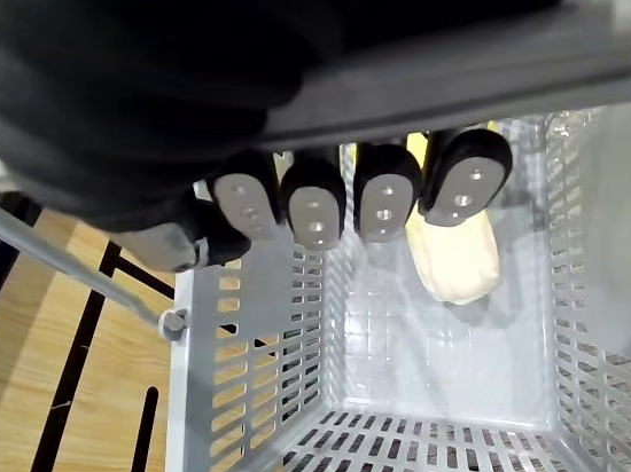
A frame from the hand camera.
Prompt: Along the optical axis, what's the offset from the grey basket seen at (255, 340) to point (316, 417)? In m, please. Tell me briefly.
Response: Point (316, 417) sits 0.055 m further back.

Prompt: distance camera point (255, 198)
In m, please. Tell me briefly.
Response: I'd say 0.084 m.

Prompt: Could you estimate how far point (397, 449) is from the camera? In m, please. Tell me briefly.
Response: That's 0.253 m.

